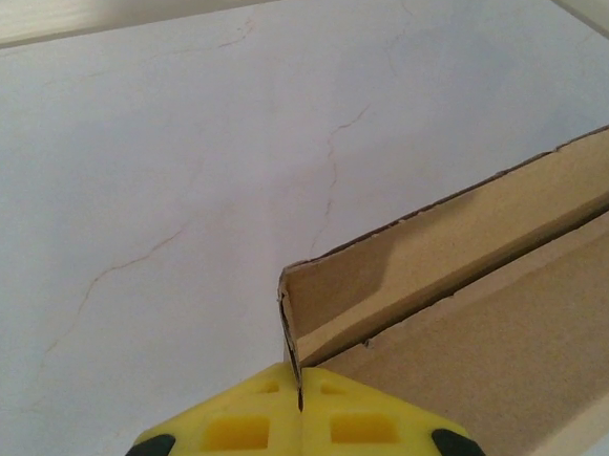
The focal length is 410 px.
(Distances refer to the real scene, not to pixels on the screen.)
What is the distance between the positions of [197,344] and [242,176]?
149 millimetres

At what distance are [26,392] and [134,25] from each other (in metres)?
0.405

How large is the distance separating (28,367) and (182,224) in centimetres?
13.6

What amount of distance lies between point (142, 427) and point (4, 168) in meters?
0.239

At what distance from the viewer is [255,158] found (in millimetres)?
368

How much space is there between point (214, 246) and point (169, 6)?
32.9 cm

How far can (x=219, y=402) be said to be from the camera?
7.4 centimetres

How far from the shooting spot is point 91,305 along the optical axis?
10.81 inches

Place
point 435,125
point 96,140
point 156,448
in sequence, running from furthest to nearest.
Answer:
point 435,125 → point 96,140 → point 156,448

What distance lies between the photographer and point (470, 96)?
1.509 feet

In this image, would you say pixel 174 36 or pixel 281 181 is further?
pixel 174 36

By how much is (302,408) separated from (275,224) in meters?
0.263

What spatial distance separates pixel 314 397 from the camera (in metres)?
0.075

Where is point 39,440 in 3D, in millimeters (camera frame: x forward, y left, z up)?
(227, 150, -121)

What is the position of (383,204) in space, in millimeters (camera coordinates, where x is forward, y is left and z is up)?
(356, -68, 20)

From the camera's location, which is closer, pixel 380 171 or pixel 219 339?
pixel 219 339

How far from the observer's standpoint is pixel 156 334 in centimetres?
26.9

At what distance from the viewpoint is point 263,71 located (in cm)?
43.9

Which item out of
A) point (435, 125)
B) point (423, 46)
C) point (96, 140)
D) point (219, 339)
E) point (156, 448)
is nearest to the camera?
point (156, 448)

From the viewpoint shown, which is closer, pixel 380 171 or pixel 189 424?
pixel 189 424

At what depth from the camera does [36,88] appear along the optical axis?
382mm

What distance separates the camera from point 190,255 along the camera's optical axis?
0.306 metres

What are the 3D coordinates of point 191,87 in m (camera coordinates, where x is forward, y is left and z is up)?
(0.411, 0.113, 0.140)
